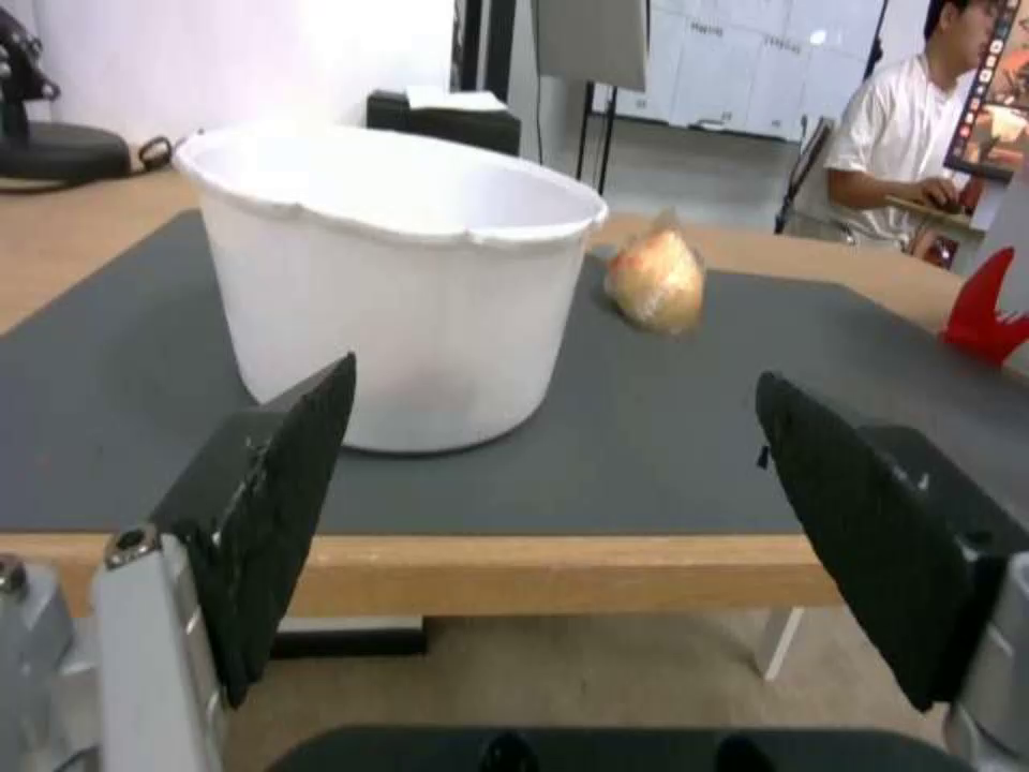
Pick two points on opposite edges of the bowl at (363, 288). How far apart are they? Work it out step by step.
Actual size: about 18.2 cm
Opposite edges: (213, 263), (566, 322)
Size in pixels = sqrt((566 - 213)^2 + (322 - 263)^2) = 358 px
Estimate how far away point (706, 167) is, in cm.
329.2
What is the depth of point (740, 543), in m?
0.267
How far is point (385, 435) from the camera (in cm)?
27.0
